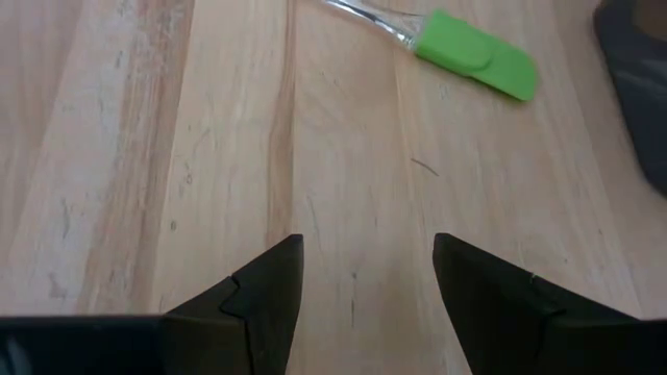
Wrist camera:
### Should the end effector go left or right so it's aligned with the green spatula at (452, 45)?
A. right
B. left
A

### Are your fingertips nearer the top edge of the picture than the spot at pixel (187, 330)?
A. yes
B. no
A

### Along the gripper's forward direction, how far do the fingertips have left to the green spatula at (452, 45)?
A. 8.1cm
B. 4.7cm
A

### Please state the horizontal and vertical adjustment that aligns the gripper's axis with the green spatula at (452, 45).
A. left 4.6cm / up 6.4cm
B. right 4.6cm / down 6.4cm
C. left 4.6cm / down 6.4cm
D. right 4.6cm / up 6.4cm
D

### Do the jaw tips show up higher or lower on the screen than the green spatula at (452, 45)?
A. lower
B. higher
A

